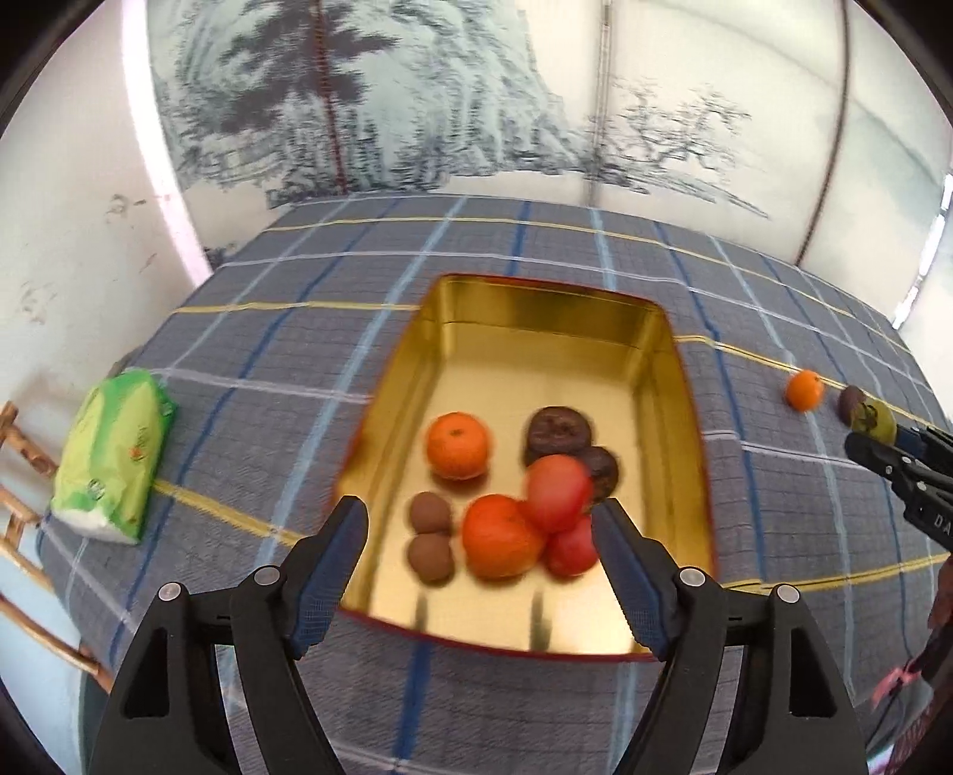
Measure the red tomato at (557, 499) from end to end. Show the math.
True size ≈ 3.7 cm
Opposite edges: (555, 534), (561, 454)
Size in the image = √((561 − 555)² + (534 − 454)²) = 80 px
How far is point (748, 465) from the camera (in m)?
0.21
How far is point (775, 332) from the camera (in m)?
0.31
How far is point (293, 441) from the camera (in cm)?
22.9
